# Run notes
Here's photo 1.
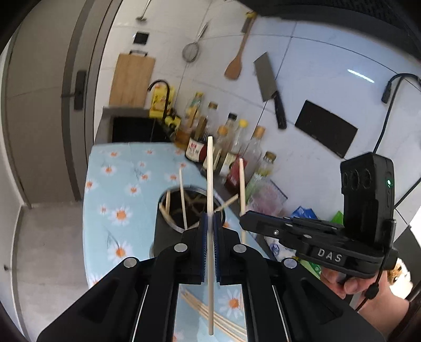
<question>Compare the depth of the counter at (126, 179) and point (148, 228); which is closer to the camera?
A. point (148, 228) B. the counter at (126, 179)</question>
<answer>A.</answer>
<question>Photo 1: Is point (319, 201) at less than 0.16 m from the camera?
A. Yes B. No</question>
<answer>B.</answer>
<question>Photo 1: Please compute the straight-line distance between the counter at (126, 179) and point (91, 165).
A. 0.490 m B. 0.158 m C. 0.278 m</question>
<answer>B.</answer>
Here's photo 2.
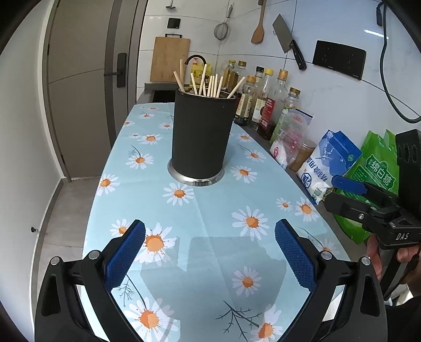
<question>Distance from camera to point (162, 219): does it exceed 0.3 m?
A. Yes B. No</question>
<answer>B.</answer>
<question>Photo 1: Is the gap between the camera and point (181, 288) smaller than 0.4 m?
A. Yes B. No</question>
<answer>A.</answer>
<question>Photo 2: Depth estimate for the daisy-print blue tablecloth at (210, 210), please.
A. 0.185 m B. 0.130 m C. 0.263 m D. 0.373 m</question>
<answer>C.</answer>
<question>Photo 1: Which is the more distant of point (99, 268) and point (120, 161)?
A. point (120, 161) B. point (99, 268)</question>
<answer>A.</answer>
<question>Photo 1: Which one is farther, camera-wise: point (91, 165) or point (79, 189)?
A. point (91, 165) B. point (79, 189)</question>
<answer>B.</answer>
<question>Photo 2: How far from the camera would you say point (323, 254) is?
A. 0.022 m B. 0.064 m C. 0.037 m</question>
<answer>B.</answer>
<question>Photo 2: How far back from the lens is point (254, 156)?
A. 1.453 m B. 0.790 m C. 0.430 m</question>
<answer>C.</answer>
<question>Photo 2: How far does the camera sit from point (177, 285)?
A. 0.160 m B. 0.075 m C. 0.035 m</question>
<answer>A.</answer>
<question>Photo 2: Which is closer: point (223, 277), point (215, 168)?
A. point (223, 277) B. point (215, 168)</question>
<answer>A.</answer>
